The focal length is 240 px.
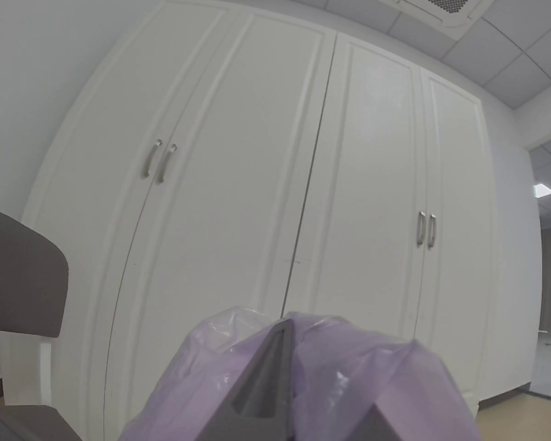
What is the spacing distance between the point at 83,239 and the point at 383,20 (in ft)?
7.854

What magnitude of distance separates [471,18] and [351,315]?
228.8cm

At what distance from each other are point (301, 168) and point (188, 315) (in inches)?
18.57

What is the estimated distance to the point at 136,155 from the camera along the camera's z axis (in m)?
0.583

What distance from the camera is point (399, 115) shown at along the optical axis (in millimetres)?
719

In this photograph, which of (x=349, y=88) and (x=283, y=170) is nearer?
(x=283, y=170)

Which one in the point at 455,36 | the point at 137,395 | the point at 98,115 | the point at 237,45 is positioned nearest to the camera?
the point at 137,395

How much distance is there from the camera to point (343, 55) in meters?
0.740

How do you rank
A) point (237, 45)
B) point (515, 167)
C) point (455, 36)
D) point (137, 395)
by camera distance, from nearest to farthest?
1. point (137, 395)
2. point (237, 45)
3. point (455, 36)
4. point (515, 167)

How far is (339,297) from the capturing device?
1.913 ft

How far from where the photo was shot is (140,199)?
0.565 m

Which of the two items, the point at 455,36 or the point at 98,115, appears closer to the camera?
the point at 98,115

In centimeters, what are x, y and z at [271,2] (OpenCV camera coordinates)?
(-7.5, -178.1, 149.6)

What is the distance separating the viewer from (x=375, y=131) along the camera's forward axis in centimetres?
69.0

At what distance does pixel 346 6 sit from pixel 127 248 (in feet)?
7.380

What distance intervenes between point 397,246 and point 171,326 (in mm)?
629

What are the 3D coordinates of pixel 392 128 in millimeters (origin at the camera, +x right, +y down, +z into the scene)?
(389, -308, 703)

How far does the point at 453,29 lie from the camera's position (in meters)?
1.254

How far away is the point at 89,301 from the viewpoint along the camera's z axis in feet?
1.645

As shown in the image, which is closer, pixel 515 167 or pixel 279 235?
pixel 279 235

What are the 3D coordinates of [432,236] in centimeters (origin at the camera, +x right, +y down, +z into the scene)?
(48.8, 5.5, 64.7)

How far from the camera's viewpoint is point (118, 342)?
1.623ft

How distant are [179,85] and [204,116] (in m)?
0.149
